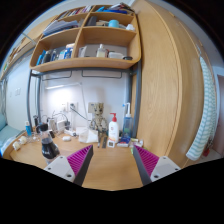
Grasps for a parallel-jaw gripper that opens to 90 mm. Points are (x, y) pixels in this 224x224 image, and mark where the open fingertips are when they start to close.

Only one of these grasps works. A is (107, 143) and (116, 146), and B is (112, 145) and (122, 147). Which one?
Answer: A

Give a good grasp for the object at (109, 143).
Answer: [[106, 143], [116, 145]]

